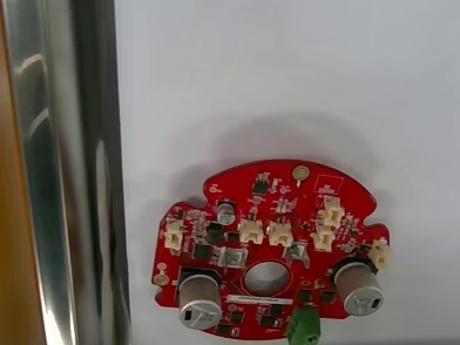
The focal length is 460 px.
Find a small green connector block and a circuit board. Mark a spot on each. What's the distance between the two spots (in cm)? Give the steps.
Small green connector block: pixel (304, 331), depth ≈ 18.7 cm
Circuit board: pixel (308, 222), depth ≈ 17.2 cm
Offset in the image plane ≈ 4.5 cm
Depth offset = 18.7 - 17.2 = 1.5 cm
Distance = √(offset in the image plane² + depth offset²) = √(4.5² + 1.5²) = 4.7 cm
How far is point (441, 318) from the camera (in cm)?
21.4
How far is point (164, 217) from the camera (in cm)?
16.7
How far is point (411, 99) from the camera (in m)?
0.173
